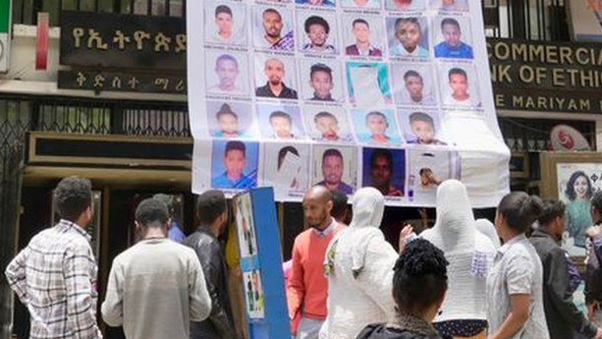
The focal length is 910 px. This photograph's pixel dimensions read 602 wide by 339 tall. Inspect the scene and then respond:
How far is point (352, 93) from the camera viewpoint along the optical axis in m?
9.41

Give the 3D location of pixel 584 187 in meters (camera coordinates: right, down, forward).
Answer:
(3.09, 0.19, 9.77)

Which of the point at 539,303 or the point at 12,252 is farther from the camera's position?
the point at 12,252

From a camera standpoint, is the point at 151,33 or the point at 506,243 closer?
the point at 506,243

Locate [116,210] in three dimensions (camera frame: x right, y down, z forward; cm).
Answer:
(-208, 47, 1055)

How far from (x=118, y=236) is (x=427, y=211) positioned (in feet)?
11.6

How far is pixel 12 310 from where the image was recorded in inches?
353

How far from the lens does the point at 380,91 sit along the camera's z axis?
31.1 feet

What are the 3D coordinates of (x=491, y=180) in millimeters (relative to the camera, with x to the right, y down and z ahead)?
(1969, 112, 9338)

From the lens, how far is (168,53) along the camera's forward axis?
10208 millimetres

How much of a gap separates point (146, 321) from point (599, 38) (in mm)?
8627

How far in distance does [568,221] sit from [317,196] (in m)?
4.84

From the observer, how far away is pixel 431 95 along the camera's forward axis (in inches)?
375

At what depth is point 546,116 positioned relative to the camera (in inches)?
449

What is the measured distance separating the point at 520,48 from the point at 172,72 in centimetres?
427

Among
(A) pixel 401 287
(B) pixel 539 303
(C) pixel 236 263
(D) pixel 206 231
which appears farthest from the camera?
(C) pixel 236 263

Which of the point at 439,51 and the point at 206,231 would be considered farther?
the point at 439,51

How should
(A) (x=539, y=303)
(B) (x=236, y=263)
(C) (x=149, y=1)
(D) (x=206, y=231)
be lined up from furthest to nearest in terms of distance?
(C) (x=149, y=1) → (B) (x=236, y=263) → (D) (x=206, y=231) → (A) (x=539, y=303)

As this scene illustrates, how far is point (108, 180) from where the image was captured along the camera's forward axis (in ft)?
33.6

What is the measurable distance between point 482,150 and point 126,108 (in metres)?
4.03

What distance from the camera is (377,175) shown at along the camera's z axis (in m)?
9.15

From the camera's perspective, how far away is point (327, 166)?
8998 millimetres

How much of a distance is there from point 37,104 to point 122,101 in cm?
89
